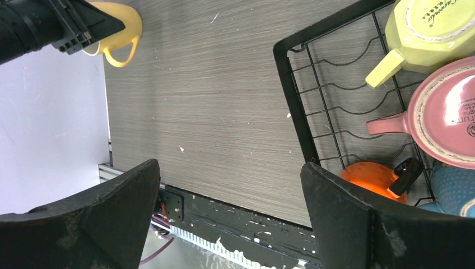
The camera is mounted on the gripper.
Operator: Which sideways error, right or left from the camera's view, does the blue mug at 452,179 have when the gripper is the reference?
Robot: Right.
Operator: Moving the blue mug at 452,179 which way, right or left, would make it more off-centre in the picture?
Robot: Right.
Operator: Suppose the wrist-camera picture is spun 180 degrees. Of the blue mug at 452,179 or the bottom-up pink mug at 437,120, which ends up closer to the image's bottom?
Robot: The bottom-up pink mug.
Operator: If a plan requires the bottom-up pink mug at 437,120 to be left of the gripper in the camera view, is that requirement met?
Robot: No.
